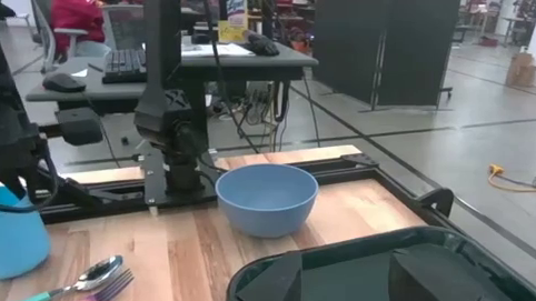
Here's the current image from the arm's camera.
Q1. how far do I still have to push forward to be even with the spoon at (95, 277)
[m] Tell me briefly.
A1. Roughly 0.27 m ahead of the tips.

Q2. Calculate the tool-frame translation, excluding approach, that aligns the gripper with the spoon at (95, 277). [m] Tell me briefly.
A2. 0.27 m left and 0.18 m down in the gripper's frame.

